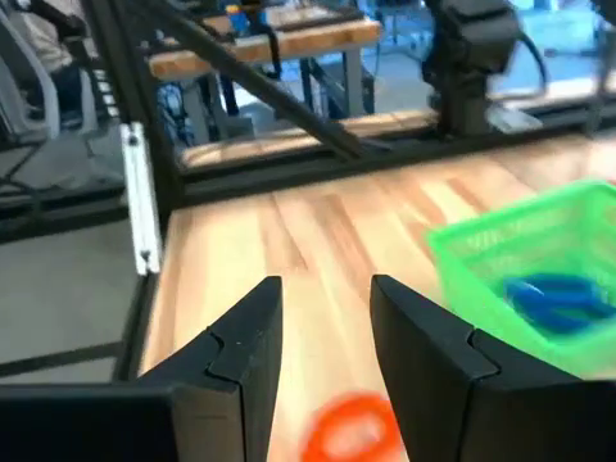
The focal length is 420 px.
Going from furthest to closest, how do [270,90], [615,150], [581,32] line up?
[581,32], [615,150], [270,90]

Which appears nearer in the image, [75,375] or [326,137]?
[75,375]

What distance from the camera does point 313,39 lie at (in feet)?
4.46

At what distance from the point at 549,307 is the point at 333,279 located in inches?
6.10

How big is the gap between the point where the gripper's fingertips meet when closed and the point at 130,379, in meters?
0.23

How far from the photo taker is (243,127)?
2.56 meters

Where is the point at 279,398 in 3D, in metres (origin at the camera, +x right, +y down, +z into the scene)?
(-0.018, 0.104, 0.258)

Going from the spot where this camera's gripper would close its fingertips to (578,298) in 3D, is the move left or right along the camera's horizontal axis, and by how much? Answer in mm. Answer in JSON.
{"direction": "right", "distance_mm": 164}

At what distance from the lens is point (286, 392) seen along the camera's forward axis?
0.858ft

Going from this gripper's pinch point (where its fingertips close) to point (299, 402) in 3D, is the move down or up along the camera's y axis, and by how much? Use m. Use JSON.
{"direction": "down", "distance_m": 0.086}

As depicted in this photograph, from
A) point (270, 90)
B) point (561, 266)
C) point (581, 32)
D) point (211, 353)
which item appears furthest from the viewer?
point (581, 32)

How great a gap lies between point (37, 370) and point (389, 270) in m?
0.28

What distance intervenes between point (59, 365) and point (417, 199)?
35.0 cm

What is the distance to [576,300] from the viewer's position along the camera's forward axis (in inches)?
10.52

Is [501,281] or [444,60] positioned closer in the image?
[501,281]

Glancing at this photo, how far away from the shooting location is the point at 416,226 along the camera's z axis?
1.298ft

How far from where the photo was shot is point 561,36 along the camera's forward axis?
382.9cm

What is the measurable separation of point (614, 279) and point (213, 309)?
30.1 cm

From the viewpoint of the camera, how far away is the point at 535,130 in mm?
506

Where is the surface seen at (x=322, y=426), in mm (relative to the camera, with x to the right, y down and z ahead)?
(8, 111, 237)

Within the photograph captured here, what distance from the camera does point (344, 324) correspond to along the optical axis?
304mm

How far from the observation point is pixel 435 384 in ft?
0.24

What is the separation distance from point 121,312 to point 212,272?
0.268 feet

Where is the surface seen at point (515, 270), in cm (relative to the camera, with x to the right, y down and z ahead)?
(15.6, 2.9, 31.8)

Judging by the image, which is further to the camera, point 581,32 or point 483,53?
point 581,32

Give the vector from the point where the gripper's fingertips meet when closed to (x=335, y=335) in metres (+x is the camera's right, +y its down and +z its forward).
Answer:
(0.012, 0.056, 0.187)

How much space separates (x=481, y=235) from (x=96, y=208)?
1.310ft
